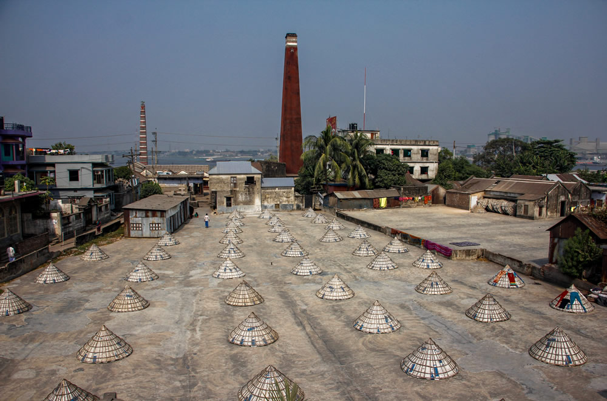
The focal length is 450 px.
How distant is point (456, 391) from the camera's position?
1364 centimetres

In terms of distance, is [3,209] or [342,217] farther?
[342,217]

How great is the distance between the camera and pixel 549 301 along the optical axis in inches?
853

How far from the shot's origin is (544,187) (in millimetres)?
45750

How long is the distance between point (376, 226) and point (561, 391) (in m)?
27.8

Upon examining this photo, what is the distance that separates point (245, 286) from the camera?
2186cm

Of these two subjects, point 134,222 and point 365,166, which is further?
point 365,166

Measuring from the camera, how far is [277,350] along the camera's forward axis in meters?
16.6

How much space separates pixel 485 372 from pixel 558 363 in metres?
2.62

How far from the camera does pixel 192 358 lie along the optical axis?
16031 millimetres

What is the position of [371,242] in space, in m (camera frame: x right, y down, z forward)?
(5.56, 3.41, 36.38)

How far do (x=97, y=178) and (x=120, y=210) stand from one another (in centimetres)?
576

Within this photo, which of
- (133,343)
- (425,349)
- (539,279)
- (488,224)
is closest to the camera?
(425,349)

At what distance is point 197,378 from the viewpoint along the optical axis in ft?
47.8

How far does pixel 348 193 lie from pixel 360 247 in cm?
2225

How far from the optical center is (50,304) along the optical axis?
2153cm

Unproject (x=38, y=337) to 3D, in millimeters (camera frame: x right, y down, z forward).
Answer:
(-10474, 5423, 17672)

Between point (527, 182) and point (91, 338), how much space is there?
4539 cm

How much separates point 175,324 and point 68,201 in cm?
3231

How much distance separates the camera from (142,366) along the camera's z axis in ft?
50.2

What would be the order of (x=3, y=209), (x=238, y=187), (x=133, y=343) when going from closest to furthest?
1. (x=133, y=343)
2. (x=3, y=209)
3. (x=238, y=187)

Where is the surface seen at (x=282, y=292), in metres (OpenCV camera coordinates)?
(-1.11, 4.88, 23.62)

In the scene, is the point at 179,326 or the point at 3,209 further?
the point at 3,209
